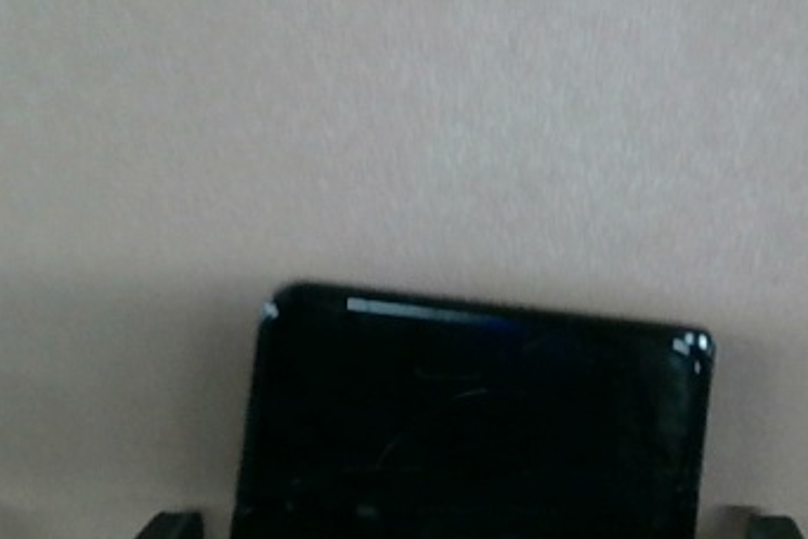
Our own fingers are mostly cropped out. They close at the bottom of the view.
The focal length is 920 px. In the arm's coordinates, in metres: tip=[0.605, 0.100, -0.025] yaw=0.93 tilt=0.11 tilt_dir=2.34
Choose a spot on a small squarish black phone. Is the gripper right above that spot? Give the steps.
Small squarish black phone: pixel (468, 511)
Where the gripper would land: (476, 536)
Gap right in the picture ≈ 0.000 m
Gap up in the picture ≈ 0.013 m
Picture right, in the arm's axes = (cos(yaw), sin(yaw)) = (cos(0.93), sin(0.93)) = (0.598, 0.802)
Picture up, in the arm's axes = (-sin(yaw), cos(yaw)) = (-0.802, 0.598)
Move = gap right × picture right + gap up × picture up = 0.000 × (0.598, 0.802) + 0.013 × (-0.802, 0.598) = (-0.010, 0.008) m
Target = tip + move = (0.605, 0.100) + (-0.010, 0.008) = (0.595, 0.108) m
Length of the move = √((-0.010)² + 0.008²) = 0.013 m
Lined up (within 0.02 m)? 0.013 < 0.02, so yes
